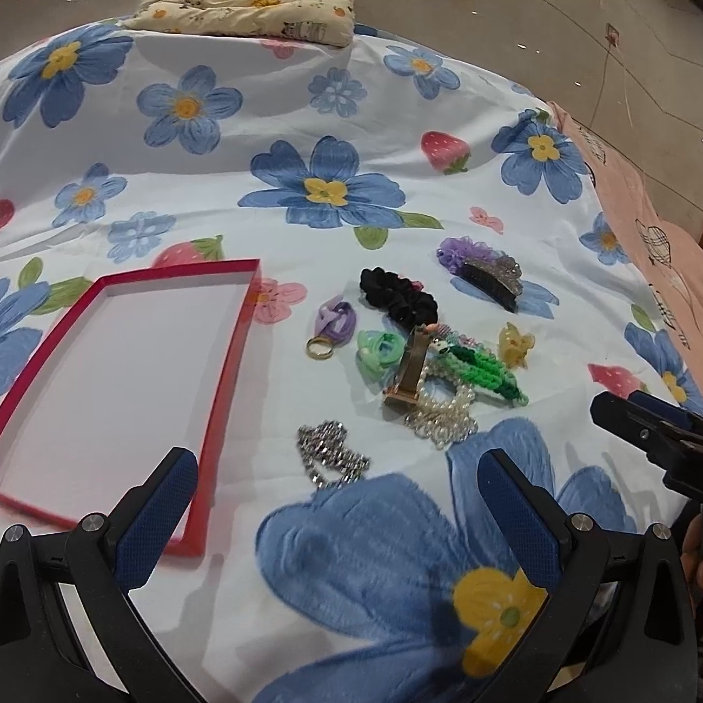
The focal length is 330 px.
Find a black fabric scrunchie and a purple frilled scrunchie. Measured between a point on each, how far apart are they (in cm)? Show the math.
Black fabric scrunchie: pixel (388, 291), depth ≈ 32.3 cm
Purple frilled scrunchie: pixel (337, 318), depth ≈ 29.8 cm
Offset across the image ≈ 5.8 cm
Depth offset = 32.3 - 29.8 = 2.5 cm
Total distance = sqrt(offset across the image^2 + depth offset^2) = sqrt(5.8^2 + 2.5^2) = 6.3 cm
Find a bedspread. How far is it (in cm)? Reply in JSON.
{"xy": [103, 150], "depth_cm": 38.6}
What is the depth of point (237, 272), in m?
0.349
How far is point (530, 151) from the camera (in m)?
0.561
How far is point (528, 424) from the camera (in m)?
0.209
